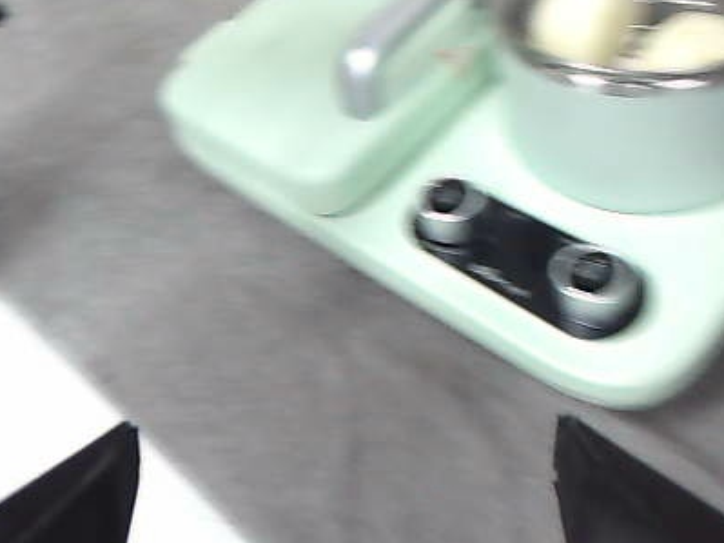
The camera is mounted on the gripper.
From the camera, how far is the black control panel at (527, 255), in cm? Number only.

41.6

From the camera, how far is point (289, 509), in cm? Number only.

41.8

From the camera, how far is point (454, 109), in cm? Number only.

48.6

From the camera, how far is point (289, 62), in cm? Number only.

50.6

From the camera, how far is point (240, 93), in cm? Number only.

49.8

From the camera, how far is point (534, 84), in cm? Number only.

39.2

